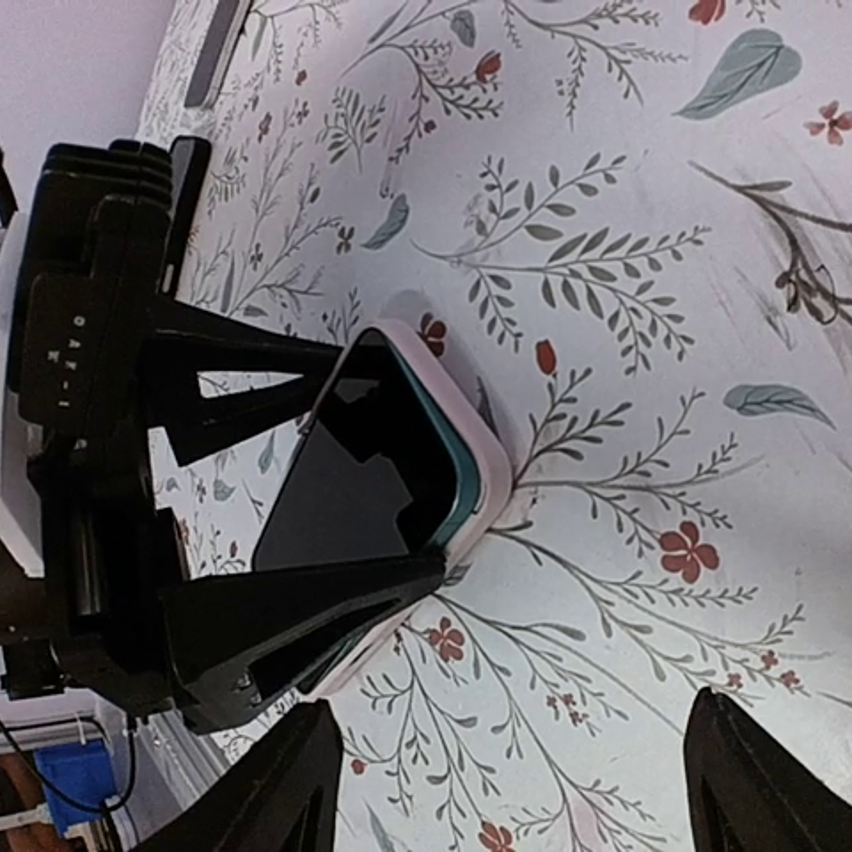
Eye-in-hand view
Query: In order to align with the phone at 217,52, should the arm translate left or right?
Result: Left.
Query: Is the phone at 217,52 beyond where the jaws end up after a 17cm advance along their pointing direction?
Result: Yes.
Query: To aim straight at the phone at 217,52, how far up or down in the gripper frame should the gripper travel?
Result: 17.9cm up.
